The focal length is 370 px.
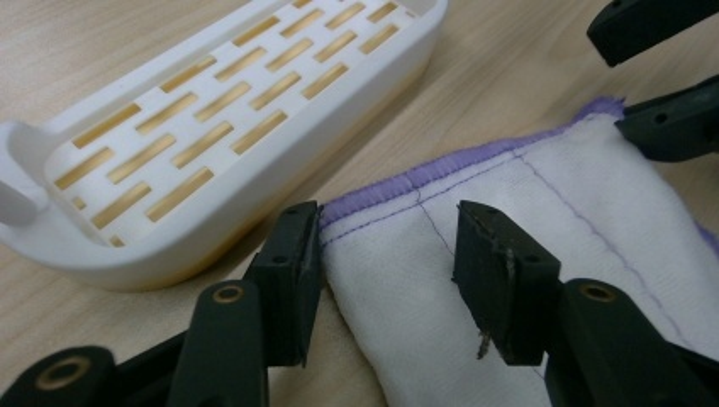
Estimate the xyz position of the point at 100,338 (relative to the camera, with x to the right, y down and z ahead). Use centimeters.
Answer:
(-7.1, 3.7, 10.0)

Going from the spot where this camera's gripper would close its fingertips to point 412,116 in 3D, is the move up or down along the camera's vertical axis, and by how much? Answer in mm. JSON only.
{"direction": "up", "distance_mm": 42}

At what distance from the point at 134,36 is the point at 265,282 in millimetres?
138

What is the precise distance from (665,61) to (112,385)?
9.32 inches

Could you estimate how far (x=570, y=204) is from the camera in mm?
104

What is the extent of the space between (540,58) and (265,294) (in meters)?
0.163

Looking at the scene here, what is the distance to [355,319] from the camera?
9.1cm

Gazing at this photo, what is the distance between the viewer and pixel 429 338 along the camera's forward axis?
8.6 centimetres

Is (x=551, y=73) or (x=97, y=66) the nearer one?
(x=97, y=66)

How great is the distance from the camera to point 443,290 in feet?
0.300

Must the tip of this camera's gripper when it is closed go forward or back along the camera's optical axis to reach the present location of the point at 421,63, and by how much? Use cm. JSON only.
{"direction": "forward", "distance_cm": 3.2}

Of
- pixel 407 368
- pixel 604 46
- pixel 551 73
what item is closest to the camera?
pixel 407 368

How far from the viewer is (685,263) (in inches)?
3.80

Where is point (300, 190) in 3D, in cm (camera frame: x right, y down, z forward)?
(-2.0, -0.4, 12.6)

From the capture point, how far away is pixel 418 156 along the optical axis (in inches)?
5.37

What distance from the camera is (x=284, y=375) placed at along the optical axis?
0.100 meters

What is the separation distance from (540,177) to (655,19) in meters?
0.073

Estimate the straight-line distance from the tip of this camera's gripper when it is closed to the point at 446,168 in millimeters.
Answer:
29

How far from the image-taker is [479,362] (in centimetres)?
8.4

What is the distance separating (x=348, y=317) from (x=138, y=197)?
0.230 ft

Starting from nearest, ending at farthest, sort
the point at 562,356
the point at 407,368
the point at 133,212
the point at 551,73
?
the point at 562,356 → the point at 407,368 → the point at 133,212 → the point at 551,73

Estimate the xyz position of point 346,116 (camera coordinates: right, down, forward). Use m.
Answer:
(-0.004, -0.029, 0.123)

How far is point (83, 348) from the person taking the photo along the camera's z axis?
53 millimetres

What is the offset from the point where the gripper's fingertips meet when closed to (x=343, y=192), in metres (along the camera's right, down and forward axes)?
(-0.015, -0.011, 0.013)

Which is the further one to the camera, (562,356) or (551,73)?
(551,73)

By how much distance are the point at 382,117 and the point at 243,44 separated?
0.059m

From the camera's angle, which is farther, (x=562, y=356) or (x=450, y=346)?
(x=450, y=346)
